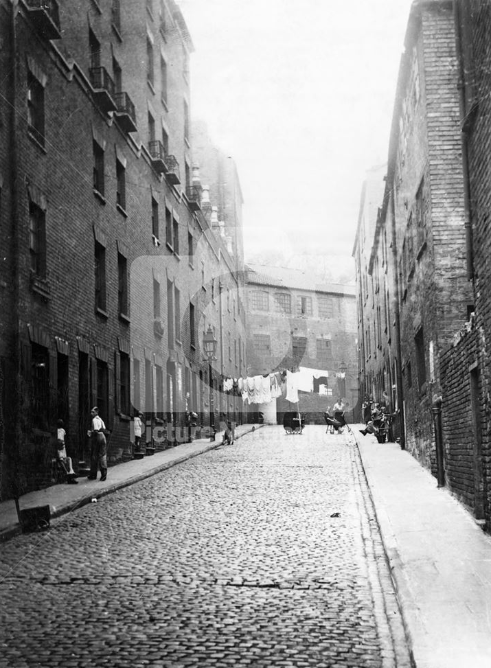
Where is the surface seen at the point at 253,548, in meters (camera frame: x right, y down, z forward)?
(0.08, 2.41, 8.86)

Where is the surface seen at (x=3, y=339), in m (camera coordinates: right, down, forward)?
(-4.10, 0.09, 13.36)

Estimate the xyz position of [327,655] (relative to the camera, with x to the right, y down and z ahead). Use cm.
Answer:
(53, 209, 512)

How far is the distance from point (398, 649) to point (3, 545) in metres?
5.82

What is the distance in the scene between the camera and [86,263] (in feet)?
61.2

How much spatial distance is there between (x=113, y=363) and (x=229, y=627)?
1516 cm

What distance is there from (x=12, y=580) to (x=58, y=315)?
930 cm

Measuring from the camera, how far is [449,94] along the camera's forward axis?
44.3 ft

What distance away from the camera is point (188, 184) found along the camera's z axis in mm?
31978

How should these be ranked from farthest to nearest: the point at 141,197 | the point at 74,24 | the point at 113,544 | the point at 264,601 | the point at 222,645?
the point at 141,197 → the point at 74,24 → the point at 113,544 → the point at 264,601 → the point at 222,645

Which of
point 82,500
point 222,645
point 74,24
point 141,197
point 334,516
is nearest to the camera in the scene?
point 222,645

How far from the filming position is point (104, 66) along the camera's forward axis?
20245mm

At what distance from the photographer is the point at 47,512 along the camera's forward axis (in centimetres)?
1057

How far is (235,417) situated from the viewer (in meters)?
44.7

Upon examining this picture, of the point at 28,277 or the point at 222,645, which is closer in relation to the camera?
the point at 222,645

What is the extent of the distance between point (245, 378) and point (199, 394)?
611 inches

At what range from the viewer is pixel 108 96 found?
19366 millimetres

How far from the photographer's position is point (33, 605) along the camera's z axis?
6.58m

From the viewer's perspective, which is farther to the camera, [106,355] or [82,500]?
[106,355]

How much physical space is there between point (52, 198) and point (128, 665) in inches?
497

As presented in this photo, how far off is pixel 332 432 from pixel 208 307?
314 inches

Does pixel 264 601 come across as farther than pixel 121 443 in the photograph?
No

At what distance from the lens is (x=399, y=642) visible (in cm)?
544
